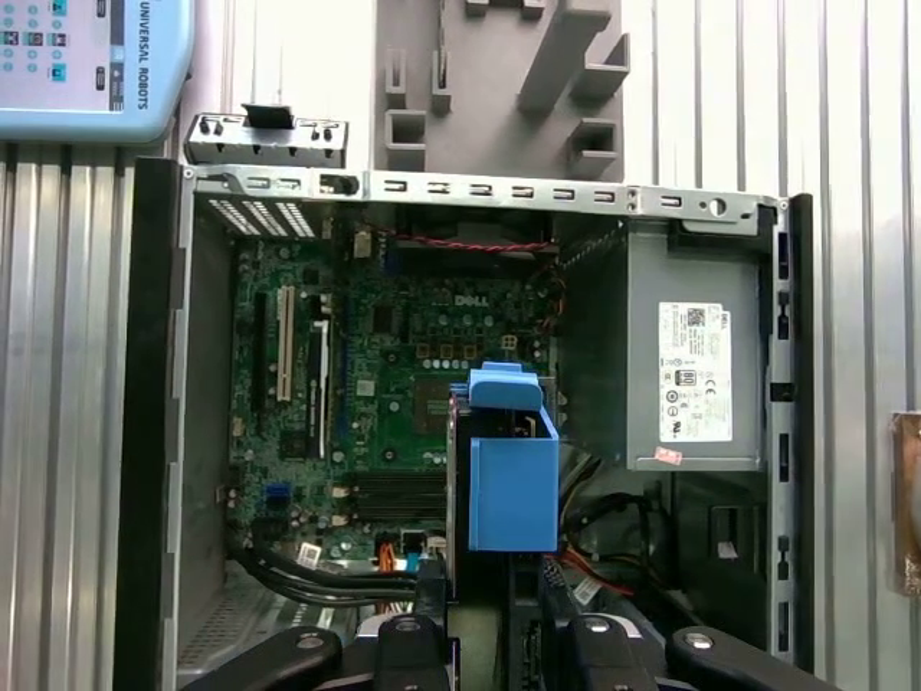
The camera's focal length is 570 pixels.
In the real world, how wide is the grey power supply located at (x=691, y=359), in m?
roughly 0.124 m

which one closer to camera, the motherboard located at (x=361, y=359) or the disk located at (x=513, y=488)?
the disk

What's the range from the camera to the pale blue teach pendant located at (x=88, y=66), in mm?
roughly 417 mm

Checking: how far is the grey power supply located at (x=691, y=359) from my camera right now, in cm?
roughly 31.8 cm

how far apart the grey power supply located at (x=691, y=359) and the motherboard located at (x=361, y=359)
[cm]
roughly 23.8 cm

